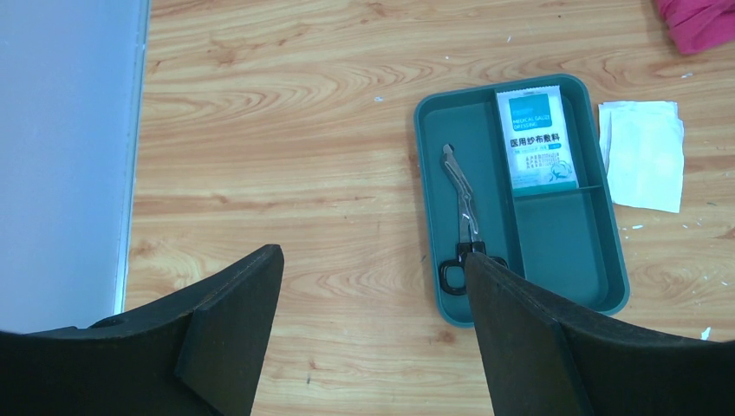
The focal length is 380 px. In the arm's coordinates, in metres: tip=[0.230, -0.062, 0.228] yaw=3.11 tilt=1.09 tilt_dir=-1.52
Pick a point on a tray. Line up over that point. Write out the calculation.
Tray: at (562, 251)
Where the gripper would land: (411, 278)
Offset right in the image ≈ 0.138 m
Offset up in the image ≈ 0.025 m
Image right, in the arm's axes = (cos(yaw), sin(yaw)) = (cos(3.11), sin(3.11)) = (-1.000, 0.032)
Image up, in the arm's axes = (-sin(yaw), cos(yaw)) = (-0.032, -1.000)
Move = offset right * image right + offset up * image up = 0.138 * (-1.000, 0.032) + 0.025 * (-0.032, -1.000) = (-0.139, -0.021) m
Goal = tip + move = (0.230, -0.062) + (-0.139, -0.021) = (0.091, -0.083) m
Length of the move = sqrt((-0.139)^2 + (-0.021)^2) = 0.141 m
Lined up before moving (within 0.02 m)? 0.141 >= 0.02, so no
